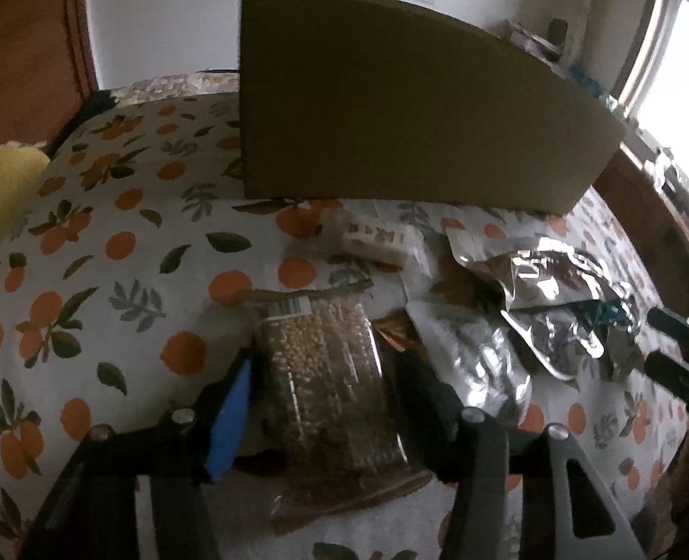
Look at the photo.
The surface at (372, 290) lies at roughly 15.7 centimetres from the camera.
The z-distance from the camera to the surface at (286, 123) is 13.5 centimetres.
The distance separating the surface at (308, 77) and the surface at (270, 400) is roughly 13.7 centimetres.
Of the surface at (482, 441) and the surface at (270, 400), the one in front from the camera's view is the surface at (482, 441).
